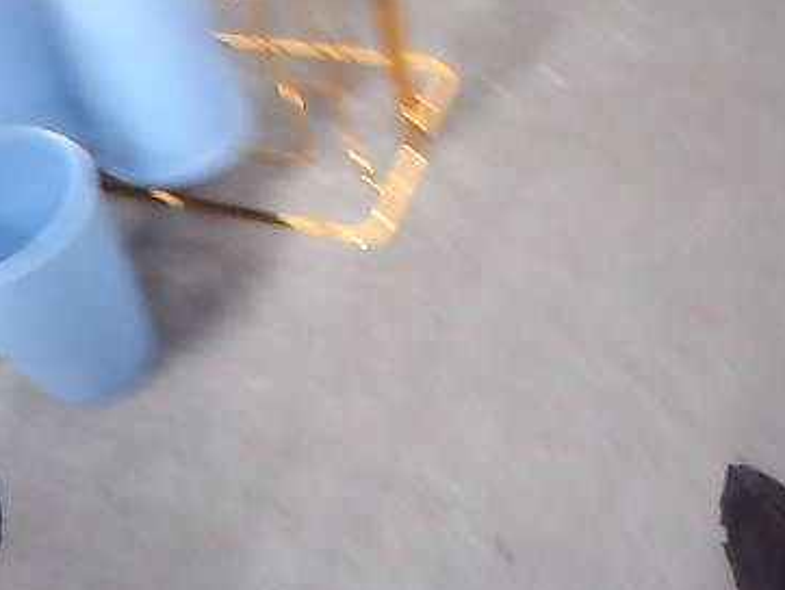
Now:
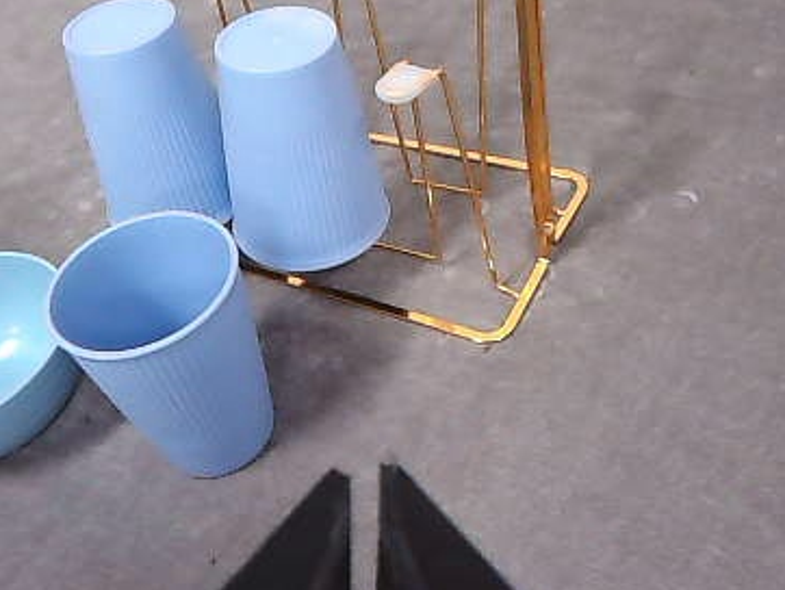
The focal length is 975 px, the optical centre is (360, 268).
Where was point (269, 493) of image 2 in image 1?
[155, 415]
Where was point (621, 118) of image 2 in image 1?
[478, 0]
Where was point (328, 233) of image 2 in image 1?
[185, 140]
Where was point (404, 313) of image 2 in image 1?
[274, 218]
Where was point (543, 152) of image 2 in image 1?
[398, 40]
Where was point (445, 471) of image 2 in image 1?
[331, 373]
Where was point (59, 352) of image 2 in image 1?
out of view
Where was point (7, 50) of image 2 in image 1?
out of view
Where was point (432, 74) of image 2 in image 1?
out of view
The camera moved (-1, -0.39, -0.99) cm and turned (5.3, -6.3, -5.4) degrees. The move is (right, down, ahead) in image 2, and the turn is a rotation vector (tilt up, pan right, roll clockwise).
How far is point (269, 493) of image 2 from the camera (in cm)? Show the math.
Match in image 1: (155, 415)
Lens distortion: small
Corrected for the turn = (155, 415) rotated by (-5.3, 6.3, 5.4) degrees = (245, 490)
Parallax in x = 245 - 269 = -24 px
Pixels from centre = 245 - 360 = -115 px
Depth = (focal length * move right - pixels from centre * move ahead) / parallax = (975 * (-1) - (-115) * (-0.99)) / (-24) = (-975 - 113.85) / (-24) = -1088.85 / (-24) = 45.4 cm
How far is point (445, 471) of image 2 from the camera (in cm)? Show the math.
Match in image 1: (331, 373)
Lens distortion: small
Corrected for the turn = (331, 373) rotated by (-5.3, 6.3, 5.4) degrees = (424, 468)
Parallax in x = 424 - 445 = -21 px
Pixels from centre = 424 - 360 = 64 px
Depth = (focal length * move right - pixels from centre * move ahead) / parallax = (975 * (-1) - 64 * (-0.99)) / (-21) = (-975 - (-63.36)) / (-21) = -911.64 / (-21) = 43.4 cm
